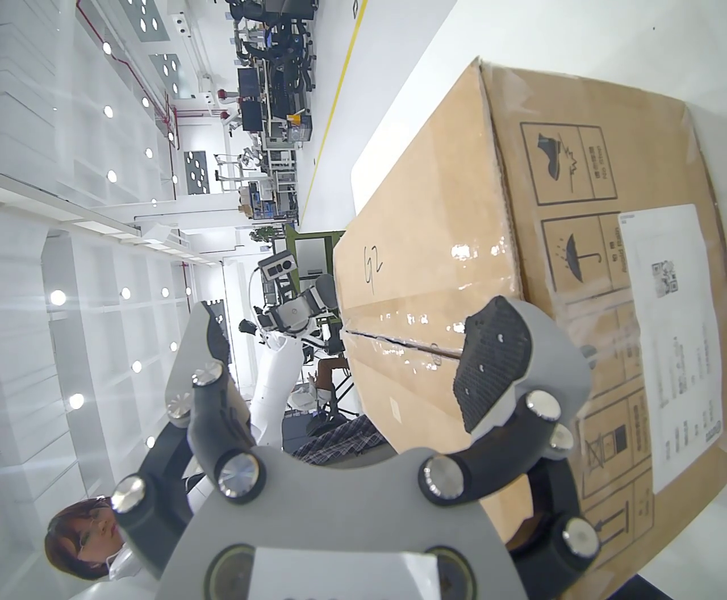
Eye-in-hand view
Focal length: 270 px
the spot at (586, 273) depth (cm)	9.8
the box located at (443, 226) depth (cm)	12.3
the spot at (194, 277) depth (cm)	641.1
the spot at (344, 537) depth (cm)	4.7
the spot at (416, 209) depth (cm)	14.3
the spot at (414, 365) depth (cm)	18.1
